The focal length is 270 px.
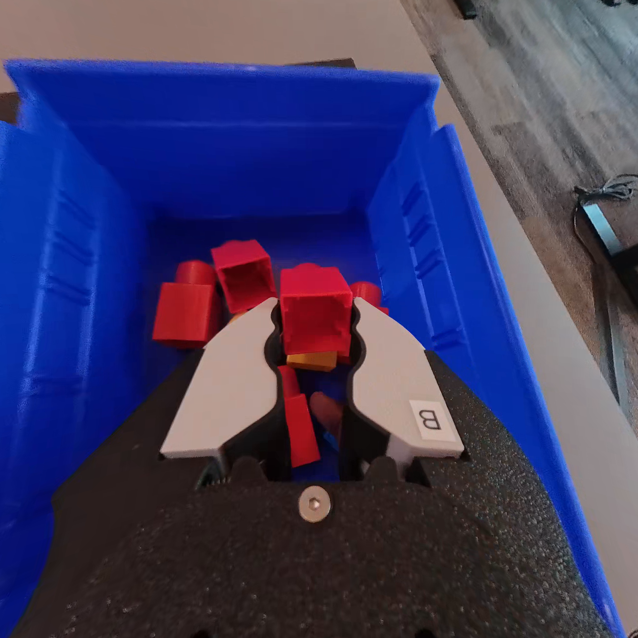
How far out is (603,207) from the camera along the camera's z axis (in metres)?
1.209

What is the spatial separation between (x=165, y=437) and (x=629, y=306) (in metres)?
1.652

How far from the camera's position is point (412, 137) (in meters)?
0.169

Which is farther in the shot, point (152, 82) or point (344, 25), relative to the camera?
point (344, 25)

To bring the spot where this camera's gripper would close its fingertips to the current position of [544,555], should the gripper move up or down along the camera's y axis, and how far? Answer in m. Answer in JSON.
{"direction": "down", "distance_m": 0.050}

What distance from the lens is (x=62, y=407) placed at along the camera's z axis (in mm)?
122

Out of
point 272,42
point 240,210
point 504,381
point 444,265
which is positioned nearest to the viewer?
point 504,381

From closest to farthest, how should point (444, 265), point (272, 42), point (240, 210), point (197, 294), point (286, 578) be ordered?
point (286, 578) → point (444, 265) → point (197, 294) → point (240, 210) → point (272, 42)

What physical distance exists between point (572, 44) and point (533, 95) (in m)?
0.551

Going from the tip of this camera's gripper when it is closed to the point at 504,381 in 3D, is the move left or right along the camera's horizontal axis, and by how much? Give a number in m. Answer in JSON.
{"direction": "right", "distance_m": 0.082}

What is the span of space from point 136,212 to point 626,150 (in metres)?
2.142

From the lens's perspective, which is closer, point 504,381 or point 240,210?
point 504,381

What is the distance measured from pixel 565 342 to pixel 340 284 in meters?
0.230

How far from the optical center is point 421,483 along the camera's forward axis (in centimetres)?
6.0

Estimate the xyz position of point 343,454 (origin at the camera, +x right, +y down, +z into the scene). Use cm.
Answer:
(1.5, 8.4, 16.7)

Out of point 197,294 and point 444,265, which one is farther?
point 197,294

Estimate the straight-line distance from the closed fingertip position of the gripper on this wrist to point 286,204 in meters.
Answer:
0.117

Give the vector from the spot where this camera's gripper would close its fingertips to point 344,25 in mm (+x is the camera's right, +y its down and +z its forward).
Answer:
(31, -330, 164)

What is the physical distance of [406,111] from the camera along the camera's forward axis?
0.163 metres

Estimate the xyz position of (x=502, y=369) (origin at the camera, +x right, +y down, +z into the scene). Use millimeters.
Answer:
(80, 22, 116)

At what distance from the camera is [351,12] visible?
1.034 feet

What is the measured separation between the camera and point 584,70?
145.6 cm

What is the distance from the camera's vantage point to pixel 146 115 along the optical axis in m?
0.147

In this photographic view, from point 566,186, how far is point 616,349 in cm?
74.5

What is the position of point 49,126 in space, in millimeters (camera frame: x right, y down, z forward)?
(-135, -96, 134)

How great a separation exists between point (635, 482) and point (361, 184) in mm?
307

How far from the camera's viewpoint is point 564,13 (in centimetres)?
157.9
